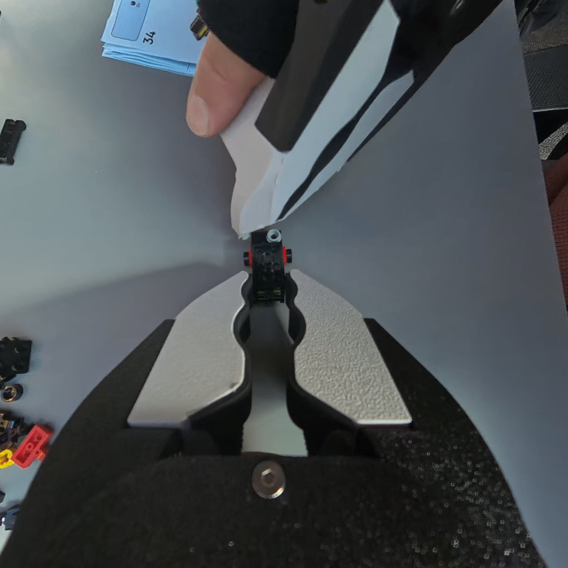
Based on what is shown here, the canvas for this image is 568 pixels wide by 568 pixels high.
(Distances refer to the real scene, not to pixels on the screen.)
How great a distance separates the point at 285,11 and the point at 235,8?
13 mm

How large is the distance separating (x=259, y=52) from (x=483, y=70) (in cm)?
21.2

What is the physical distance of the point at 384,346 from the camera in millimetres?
84

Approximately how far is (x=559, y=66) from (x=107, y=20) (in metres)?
0.487

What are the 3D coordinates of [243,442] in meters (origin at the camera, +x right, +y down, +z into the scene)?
(-0.020, 0.077, 0.128)

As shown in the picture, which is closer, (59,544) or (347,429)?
(59,544)

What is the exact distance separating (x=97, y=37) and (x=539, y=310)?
32.3 cm

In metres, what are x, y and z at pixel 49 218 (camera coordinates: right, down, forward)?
(-0.131, -0.036, 0.146)

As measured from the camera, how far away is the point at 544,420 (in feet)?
0.475

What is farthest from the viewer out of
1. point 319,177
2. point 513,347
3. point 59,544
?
point 513,347

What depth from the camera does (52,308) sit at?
0.134 m

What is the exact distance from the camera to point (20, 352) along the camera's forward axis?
0.123 meters

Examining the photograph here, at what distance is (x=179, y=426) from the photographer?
0.196ft

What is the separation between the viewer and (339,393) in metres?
0.069

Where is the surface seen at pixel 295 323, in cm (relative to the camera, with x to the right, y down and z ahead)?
(0.4, 1.5, 10.2)

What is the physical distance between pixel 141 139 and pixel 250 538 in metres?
0.195

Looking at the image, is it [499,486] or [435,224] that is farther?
[435,224]

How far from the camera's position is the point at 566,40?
1.214 meters

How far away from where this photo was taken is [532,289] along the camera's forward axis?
164 mm

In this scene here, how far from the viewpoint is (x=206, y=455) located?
2.13 inches

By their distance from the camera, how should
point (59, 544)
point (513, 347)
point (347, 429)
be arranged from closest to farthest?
point (59, 544)
point (347, 429)
point (513, 347)

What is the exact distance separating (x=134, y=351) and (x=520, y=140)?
257mm
